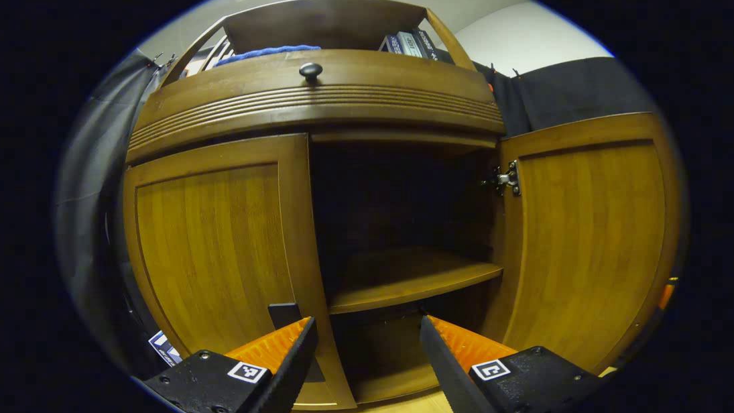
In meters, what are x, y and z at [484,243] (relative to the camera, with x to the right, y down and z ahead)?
(0.200, 0.067, 0.321)

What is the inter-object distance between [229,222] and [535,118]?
53.12 inches

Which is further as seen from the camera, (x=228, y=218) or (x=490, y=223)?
(x=490, y=223)

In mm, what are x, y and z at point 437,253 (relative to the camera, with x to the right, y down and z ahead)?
(143, 108, 409)

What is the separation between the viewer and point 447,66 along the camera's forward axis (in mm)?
259

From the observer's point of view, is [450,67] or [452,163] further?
[452,163]

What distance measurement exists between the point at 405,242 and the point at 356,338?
358mm

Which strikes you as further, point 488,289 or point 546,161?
point 488,289

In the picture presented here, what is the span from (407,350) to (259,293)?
45.3cm

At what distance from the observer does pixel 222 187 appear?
19.1cm

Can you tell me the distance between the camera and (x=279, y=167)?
0.204 m

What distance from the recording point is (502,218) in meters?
0.279

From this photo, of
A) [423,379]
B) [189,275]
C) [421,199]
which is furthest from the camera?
[421,199]

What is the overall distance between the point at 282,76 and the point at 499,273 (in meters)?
0.436

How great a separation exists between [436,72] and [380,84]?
4.09 inches

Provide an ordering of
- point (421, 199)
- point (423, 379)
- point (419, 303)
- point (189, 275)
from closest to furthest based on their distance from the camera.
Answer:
point (189, 275) < point (423, 379) < point (421, 199) < point (419, 303)

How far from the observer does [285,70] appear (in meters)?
0.204

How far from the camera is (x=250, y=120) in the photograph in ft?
0.634

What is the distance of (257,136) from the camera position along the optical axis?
203mm

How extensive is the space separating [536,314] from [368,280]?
26.7 cm

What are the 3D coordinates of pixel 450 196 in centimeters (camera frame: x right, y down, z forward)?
(17.0, -2.4, 41.4)

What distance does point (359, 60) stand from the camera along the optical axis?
22.7 centimetres

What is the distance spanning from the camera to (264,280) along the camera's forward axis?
0.200 meters
